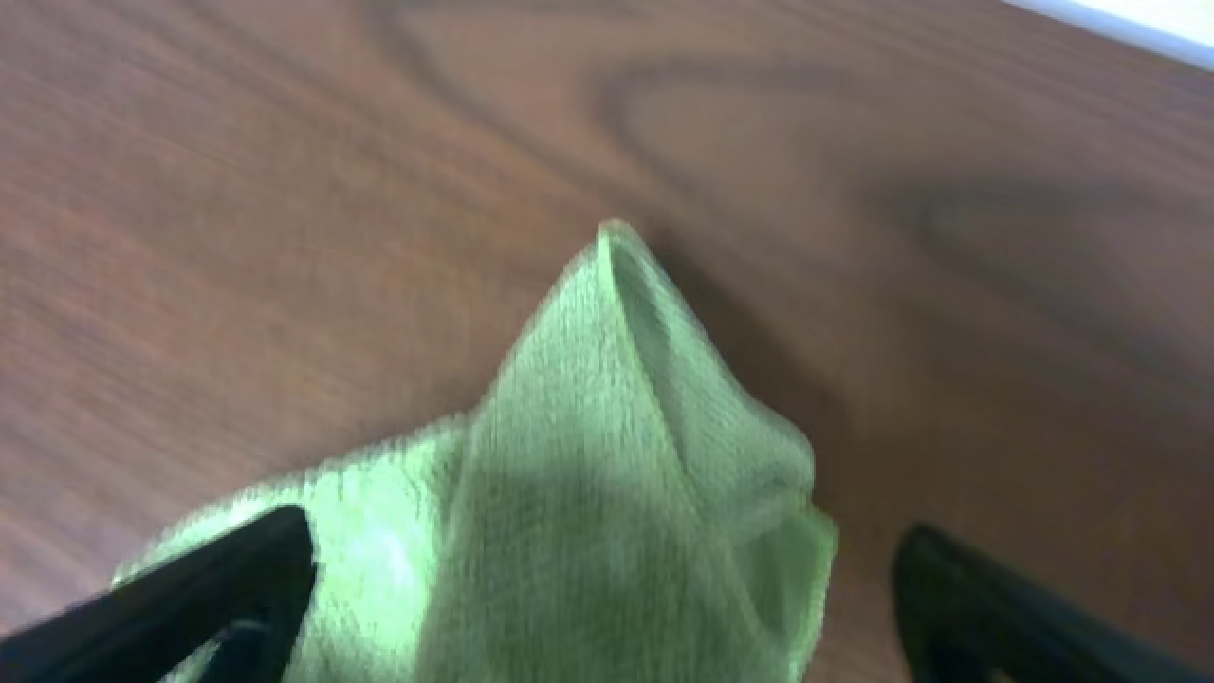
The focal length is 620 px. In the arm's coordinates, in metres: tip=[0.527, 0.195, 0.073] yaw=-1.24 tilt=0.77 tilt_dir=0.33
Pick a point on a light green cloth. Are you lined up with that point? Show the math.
Light green cloth: at (575, 539)
Where the gripper would land if it went straight down: (599, 561)
Offset right in the picture ≈ -0.007 m
Offset up in the picture ≈ 0.005 m
Picture right, in the arm's axes = (cos(yaw), sin(yaw)) = (cos(-1.24), sin(-1.24)) = (0.325, -0.946)
Picture up, in the arm's axes = (-sin(yaw), cos(yaw)) = (0.946, 0.325)
Move = offset right * picture right + offset up * picture up = -0.007 * (0.325, -0.946) + 0.005 * (0.946, 0.325) = (0.002, 0.008) m
New position = tip + move = (0.527, 0.195) + (0.002, 0.008) = (0.529, 0.203) m
Length of the move = sqrt(0.002^2 + 0.008^2) = 0.008 m
Lined up (within 0.02 m)? 0.008 < 0.02, so yes
